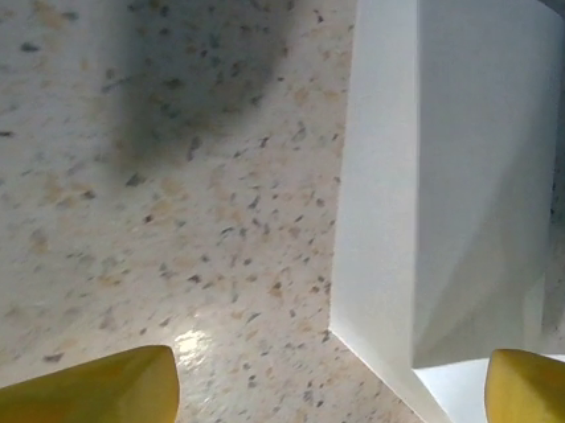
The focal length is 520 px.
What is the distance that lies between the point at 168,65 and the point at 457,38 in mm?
86

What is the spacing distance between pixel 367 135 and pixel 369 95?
0.41 inches

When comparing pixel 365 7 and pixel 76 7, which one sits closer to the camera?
pixel 76 7

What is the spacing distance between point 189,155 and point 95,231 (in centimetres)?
2.4

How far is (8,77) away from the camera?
0.287 feet

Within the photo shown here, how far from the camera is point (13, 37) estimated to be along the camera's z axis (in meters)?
0.09

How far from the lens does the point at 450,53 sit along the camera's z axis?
143mm

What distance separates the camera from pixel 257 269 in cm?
12.6

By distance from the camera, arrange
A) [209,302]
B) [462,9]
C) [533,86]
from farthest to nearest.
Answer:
1. [533,86]
2. [462,9]
3. [209,302]

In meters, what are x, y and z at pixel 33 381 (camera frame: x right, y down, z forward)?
(-0.037, 0.025, 0.081)

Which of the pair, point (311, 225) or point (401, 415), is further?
point (401, 415)

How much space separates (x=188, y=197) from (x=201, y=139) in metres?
0.01

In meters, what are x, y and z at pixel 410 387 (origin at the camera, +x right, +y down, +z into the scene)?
(0.041, 0.056, 0.163)

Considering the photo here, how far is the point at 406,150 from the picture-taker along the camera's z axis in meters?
0.14

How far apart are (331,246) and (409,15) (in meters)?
0.07

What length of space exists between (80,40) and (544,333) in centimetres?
21.9

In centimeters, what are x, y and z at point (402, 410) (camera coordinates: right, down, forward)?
(4.1, 6.8, 17.6)

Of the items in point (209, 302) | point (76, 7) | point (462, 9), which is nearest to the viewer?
point (76, 7)

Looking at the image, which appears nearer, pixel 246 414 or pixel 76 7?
pixel 76 7

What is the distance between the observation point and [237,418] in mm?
134

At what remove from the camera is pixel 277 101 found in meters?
0.12

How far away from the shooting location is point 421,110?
0.458 feet

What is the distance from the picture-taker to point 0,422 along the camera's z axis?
7.3cm
